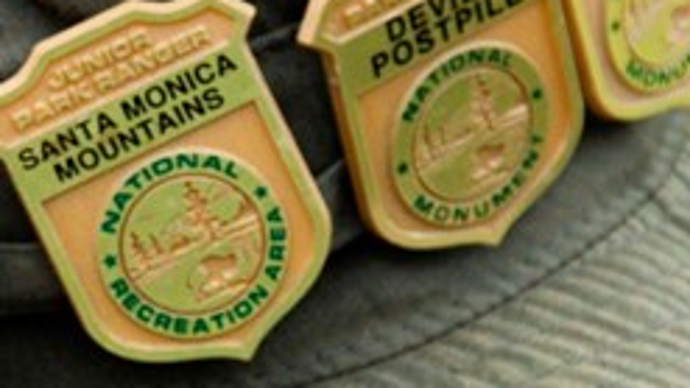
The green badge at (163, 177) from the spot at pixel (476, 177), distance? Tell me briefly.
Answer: Somewhere around 5.5cm.
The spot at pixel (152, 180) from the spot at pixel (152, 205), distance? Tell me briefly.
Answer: Somewhere around 0.4cm.
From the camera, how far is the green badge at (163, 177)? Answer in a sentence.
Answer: It's about 65.6cm away.
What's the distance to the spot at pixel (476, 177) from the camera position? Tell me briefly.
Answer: Approximately 67.6cm.
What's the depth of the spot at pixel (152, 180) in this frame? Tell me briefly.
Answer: 65.5cm.
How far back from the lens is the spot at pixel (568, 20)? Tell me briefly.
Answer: 67.9cm, roughly.
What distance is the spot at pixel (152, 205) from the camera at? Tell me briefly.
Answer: Around 65.6cm.
